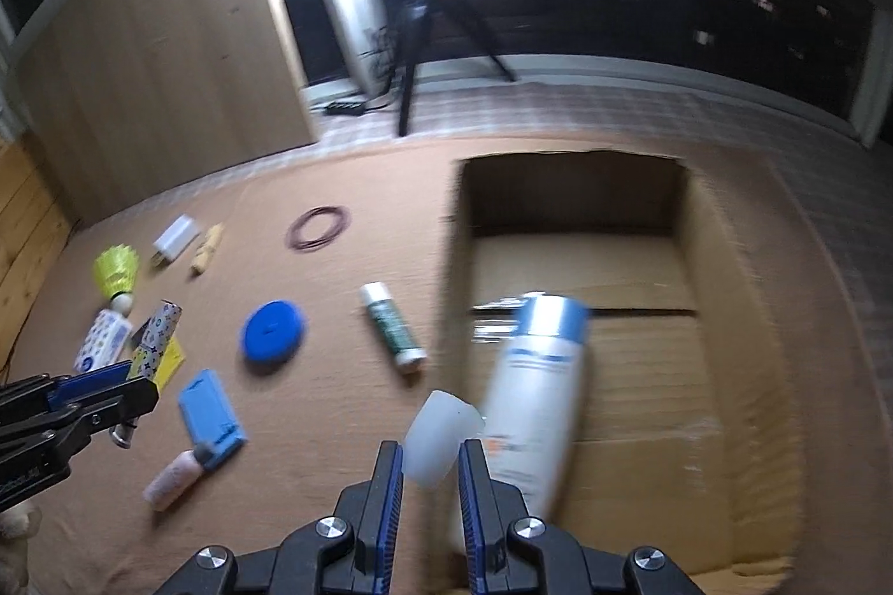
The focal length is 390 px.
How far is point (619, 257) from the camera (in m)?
0.25
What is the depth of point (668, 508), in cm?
16.8
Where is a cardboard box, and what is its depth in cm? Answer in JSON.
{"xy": [746, 355], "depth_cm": 16.4}
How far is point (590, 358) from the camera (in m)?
0.22
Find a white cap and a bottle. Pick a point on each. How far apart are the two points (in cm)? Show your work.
White cap: pixel (441, 438), depth ~ 11.7 cm
Bottle: pixel (533, 394), depth ~ 18.3 cm
Difference across the image ~ 4.7 cm
Depth difference = 18.3 - 11.7 = 6.6 cm
Straight-line distance = sqrt(difference across the image**2 + depth difference**2) = sqrt(4.7**2 + 6.6**2) = 8.1 cm
